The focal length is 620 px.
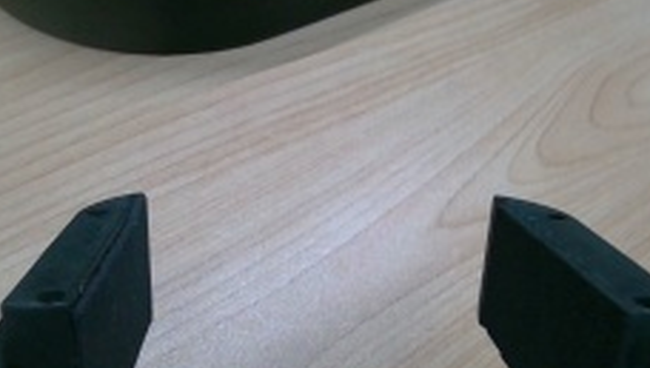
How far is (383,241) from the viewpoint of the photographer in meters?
0.168

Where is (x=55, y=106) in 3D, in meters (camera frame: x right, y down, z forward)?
(-0.083, -0.024, 0.183)

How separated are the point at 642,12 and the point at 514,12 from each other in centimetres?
5.6

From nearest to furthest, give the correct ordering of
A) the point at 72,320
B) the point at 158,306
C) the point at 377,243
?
the point at 72,320, the point at 158,306, the point at 377,243

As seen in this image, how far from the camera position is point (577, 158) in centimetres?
20.2

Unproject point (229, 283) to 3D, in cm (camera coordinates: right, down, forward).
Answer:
(-2.4, 2.5, 15.2)

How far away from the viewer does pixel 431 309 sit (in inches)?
6.17

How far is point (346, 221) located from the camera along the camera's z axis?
171 mm

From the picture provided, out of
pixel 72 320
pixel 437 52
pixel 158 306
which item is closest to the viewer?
pixel 72 320

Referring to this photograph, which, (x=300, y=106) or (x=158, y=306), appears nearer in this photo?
(x=158, y=306)

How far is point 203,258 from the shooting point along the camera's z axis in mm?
156

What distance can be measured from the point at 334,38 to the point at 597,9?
11.3cm

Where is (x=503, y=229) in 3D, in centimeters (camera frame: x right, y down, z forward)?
(2.7, 0.7, 9.7)

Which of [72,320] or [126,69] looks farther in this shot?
[126,69]

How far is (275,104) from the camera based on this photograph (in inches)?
7.81

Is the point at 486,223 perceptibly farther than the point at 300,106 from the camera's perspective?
No

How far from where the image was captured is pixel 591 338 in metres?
0.077

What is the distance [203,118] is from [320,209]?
0.159 feet

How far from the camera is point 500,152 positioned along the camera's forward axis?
199 mm

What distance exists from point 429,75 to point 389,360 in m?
0.110

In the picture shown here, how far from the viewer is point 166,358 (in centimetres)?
13.6

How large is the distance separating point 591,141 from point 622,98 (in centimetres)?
2.9

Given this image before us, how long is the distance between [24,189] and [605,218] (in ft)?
0.539
